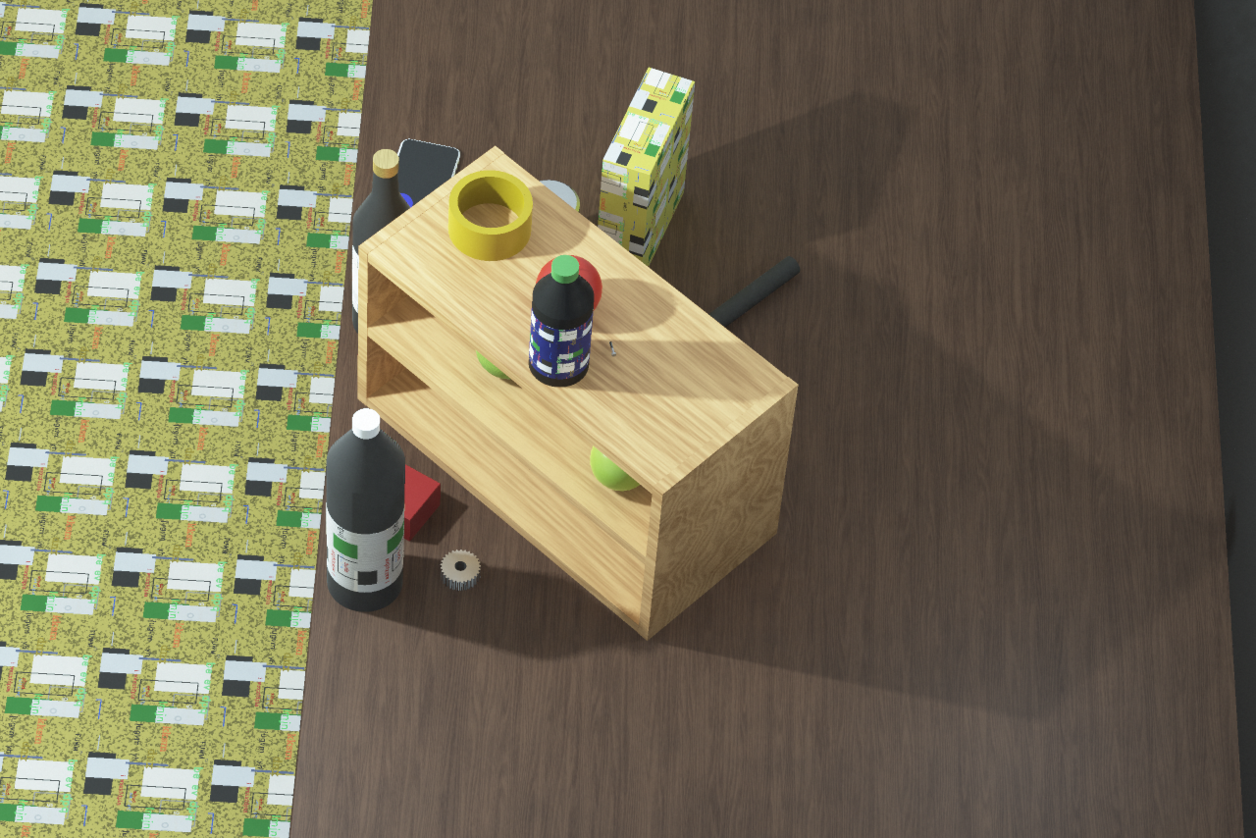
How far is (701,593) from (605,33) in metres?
0.879

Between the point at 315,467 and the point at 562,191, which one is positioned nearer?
the point at 562,191

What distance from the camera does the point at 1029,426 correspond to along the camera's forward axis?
5026mm

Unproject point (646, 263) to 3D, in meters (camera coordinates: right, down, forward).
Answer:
(0.022, -0.190, 5.116)

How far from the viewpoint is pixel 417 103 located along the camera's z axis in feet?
17.324

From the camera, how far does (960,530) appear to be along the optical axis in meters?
4.928

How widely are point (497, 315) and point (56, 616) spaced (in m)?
1.360

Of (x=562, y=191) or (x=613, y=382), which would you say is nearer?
(x=613, y=382)

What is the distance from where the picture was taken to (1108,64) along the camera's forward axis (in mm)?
5385

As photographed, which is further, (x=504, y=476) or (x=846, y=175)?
(x=846, y=175)

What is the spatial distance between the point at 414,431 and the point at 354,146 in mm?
1509

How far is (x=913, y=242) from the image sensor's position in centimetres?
518.8

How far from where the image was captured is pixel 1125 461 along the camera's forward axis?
500.2cm

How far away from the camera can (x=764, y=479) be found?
4.778 m

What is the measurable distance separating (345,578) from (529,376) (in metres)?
0.328

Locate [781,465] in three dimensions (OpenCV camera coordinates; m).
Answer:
(0.176, 0.053, 4.791)

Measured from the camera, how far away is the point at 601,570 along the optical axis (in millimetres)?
4847

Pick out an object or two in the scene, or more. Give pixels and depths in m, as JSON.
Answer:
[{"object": "bottle", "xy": [561, 325], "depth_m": 4.571}]
